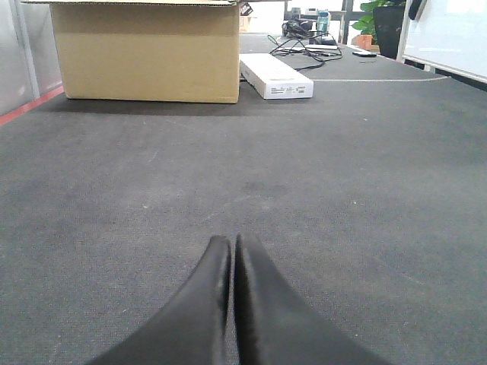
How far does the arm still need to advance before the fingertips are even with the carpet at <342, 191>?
About 38.6 centimeters along the axis.

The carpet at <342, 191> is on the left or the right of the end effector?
Right.

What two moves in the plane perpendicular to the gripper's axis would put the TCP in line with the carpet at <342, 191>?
Go 16.0 centimeters to the right and 16.1 centimeters down.

